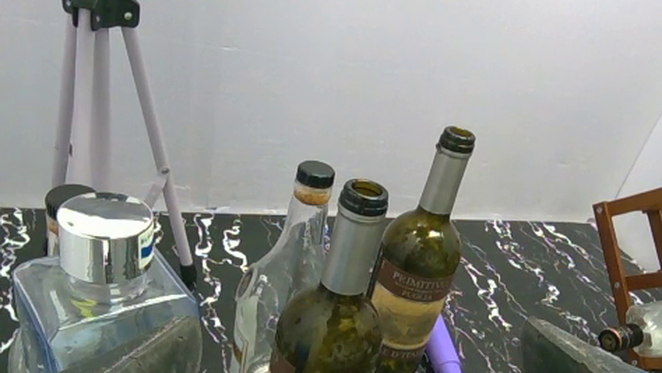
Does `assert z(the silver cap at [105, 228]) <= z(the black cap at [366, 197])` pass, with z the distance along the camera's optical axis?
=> Yes
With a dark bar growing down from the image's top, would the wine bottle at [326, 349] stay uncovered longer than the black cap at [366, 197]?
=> Yes
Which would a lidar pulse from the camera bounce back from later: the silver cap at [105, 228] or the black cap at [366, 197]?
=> The black cap
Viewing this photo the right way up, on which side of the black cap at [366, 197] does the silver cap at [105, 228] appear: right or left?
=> Left
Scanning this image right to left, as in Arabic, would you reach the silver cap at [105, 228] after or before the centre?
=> After
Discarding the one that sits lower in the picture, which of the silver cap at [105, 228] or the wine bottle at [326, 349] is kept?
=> The silver cap
